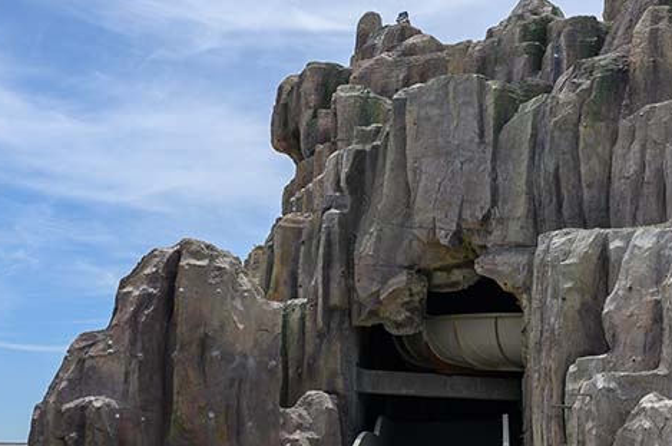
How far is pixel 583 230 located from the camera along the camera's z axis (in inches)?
1007

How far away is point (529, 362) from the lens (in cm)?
2734

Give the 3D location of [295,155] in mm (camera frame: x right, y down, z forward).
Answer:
(-1442, -2483, 45603)

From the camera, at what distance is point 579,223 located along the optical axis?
27.9 meters

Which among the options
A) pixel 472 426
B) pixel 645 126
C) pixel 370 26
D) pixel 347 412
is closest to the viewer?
pixel 645 126

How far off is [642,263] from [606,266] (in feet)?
6.37

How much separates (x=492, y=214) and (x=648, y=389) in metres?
10.4

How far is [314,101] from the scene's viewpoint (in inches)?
1715

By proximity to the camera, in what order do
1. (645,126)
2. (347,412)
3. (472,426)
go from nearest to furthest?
(645,126), (347,412), (472,426)

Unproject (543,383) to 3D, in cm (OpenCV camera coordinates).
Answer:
(427, 332, 2478)

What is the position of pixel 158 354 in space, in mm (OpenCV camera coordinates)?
(-4047, 3043, 28733)

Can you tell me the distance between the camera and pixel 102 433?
27070mm

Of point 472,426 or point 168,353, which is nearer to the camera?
point 168,353

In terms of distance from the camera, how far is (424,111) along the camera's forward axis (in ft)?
104

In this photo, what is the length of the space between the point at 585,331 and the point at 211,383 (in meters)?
9.31

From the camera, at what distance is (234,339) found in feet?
95.4

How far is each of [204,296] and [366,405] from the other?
696 cm

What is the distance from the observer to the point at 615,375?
67.6 feet

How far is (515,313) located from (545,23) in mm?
9702

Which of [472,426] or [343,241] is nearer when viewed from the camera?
[343,241]

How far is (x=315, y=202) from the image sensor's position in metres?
35.9

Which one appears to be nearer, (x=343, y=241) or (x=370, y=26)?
(x=343, y=241)

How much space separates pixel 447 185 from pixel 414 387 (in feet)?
19.7
